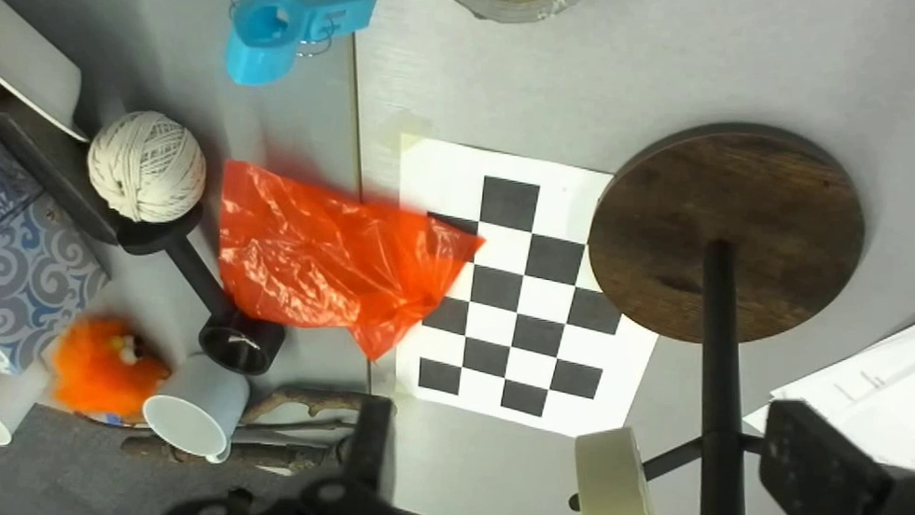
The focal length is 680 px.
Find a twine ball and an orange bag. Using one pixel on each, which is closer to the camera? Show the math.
Twine ball: at (144, 153), depth ≈ 48.5 cm
Orange bag: at (334, 262), depth ≈ 54.9 cm
Compare the depths: 48.5 < 54.9
Closer: twine ball
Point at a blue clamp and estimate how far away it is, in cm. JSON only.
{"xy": [272, 46], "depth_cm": 35.2}
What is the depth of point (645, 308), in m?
0.502
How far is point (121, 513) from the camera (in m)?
2.811
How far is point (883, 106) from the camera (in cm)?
38.6
